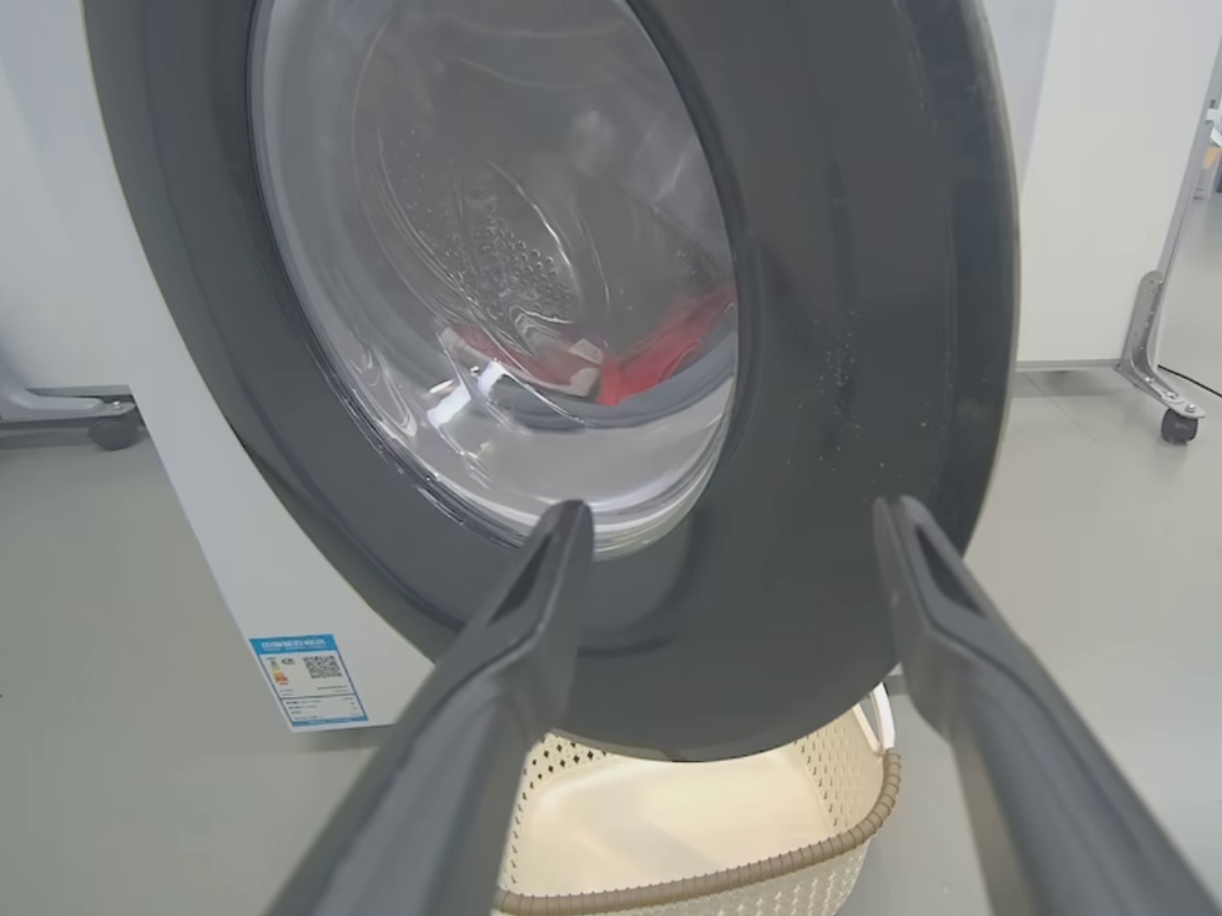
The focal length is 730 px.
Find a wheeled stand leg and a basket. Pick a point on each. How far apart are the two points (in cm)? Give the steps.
Wheeled stand leg: at (1182, 415), depth: about 102.7 cm
Basket: at (683, 851), depth: about 51.1 cm
Difference in the image plane: about 76.2 cm
Depth difference = 102.7 - 51.1 = 51.6 cm
Straight-line distance = sqrt(difference in the image plane^2 + depth difference^2) = sqrt(76.2^2 + 51.6^2) = 92.0 cm
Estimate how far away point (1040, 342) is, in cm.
112.5
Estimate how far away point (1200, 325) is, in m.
1.444
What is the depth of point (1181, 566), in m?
0.800
